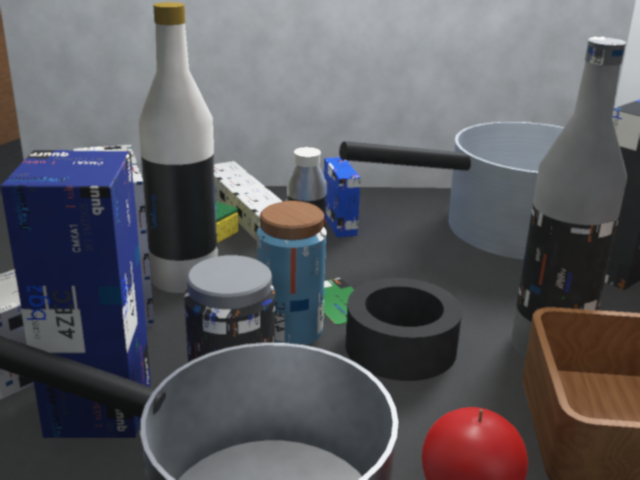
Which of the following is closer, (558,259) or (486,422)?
(486,422)

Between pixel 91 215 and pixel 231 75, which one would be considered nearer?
pixel 91 215

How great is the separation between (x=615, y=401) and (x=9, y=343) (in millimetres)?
509

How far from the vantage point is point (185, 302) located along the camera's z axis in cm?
63.9

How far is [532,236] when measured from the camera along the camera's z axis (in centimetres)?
70.6

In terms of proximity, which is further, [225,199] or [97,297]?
[225,199]

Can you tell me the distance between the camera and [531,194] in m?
0.894

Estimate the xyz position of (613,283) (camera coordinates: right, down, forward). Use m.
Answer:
(0.338, 0.050, 0.877)

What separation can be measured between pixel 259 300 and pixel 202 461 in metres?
0.134

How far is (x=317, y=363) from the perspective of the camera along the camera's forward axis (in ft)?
1.912

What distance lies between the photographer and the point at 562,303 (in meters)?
0.702

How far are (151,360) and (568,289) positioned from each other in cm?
39.4

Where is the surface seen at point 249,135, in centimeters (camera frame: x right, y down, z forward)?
(-12.3, -18.2, 132.9)

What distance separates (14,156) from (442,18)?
3.128 meters

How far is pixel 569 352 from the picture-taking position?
2.332ft

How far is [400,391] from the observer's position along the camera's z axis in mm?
690

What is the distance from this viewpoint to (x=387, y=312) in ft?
2.554
